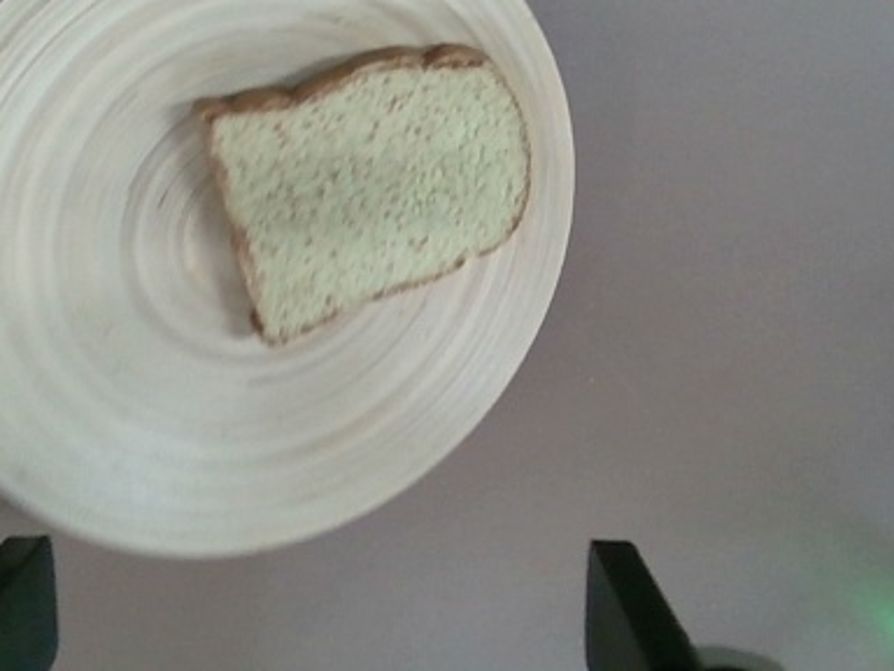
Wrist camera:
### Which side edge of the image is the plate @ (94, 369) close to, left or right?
left

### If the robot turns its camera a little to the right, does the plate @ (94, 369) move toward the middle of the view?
no

